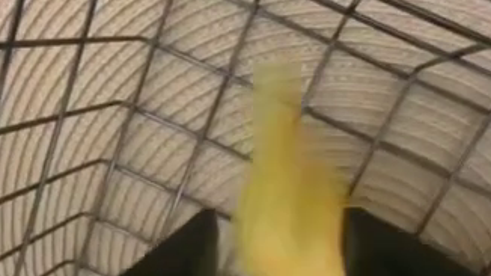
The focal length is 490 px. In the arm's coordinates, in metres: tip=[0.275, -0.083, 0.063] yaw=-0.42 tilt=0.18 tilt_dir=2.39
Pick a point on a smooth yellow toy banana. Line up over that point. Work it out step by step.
Smooth yellow toy banana: pixel (294, 192)
Where the gripper would land: (294, 147)
Gap right in the image ≈ 0.001 m
Gap up in the image ≈ -0.013 m
Image right, in the arm's axes = (cos(yaw), sin(yaw)) = (cos(-0.42), sin(-0.42)) = (0.913, -0.408)
Image up, in the arm's axes = (-sin(yaw), cos(yaw)) = (0.408, 0.913)
Move = gap right × image right + gap up × image up = 0.001 × (0.913, -0.408) + (-0.013) × (0.408, 0.913) = (-0.004, -0.012) m
New position = tip + move = (0.275, -0.083) + (-0.004, -0.012) = (0.271, -0.095) m
Distance to move = √((-0.004)² + (-0.012)²) = 0.013 m
Lined up already (within 0.02 m)? 0.013 < 0.02, so yes
